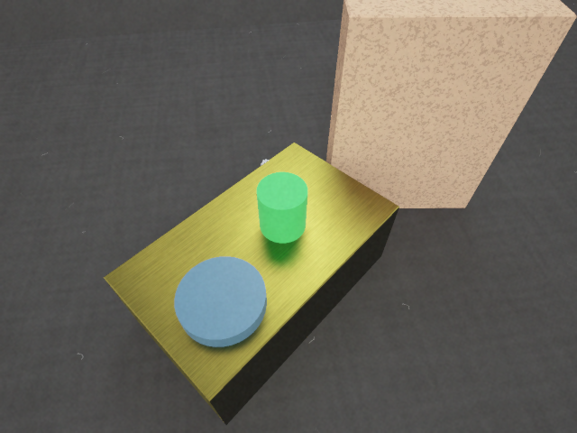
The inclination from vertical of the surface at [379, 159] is 0°.
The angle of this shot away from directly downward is 39°.
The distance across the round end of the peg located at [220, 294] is 4 centimetres.
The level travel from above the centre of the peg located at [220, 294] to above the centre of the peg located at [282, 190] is 5 centimetres.
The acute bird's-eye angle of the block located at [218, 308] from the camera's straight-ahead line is 43°.
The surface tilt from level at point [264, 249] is 0°.
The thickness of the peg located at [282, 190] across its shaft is 2 centimetres.
